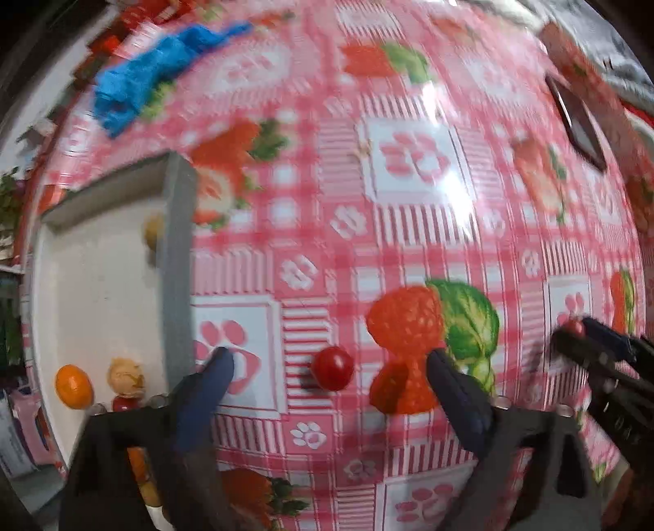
> Suppose the red cherry tomato at pixel <332, 369> is to be moved into the tan fruit at pixel <125, 375>'s column of the photo. Is the needed shift toward the left? Return JSON.
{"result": "yes"}
> If you listed the objects in the order a Hebrew reader scans a line, which comes first, the red cherry tomato at pixel <332, 369> or the tan fruit at pixel <125, 375>? Return JSON.
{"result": "the red cherry tomato"}
